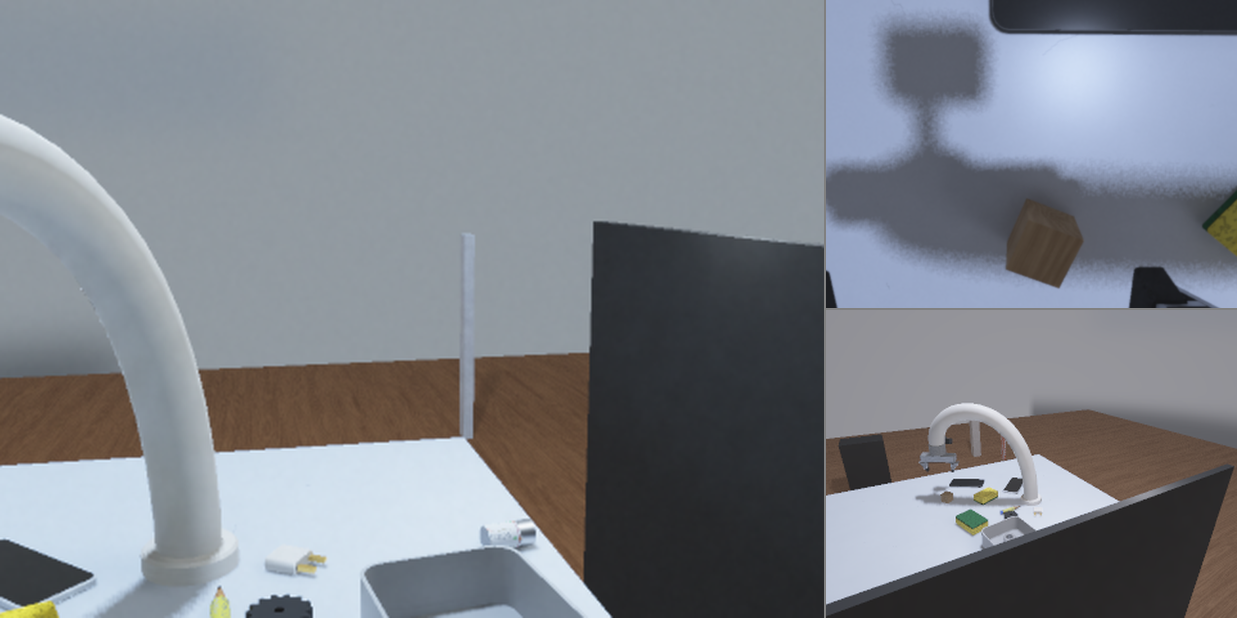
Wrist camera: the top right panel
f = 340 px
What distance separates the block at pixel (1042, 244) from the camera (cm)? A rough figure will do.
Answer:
20 cm
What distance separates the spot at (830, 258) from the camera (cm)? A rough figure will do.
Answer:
24 cm
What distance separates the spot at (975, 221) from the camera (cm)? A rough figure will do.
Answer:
23 cm
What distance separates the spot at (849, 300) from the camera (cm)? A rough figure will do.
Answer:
24 cm
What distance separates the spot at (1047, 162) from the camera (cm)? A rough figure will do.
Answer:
23 cm
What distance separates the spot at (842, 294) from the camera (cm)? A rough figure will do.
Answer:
24 cm
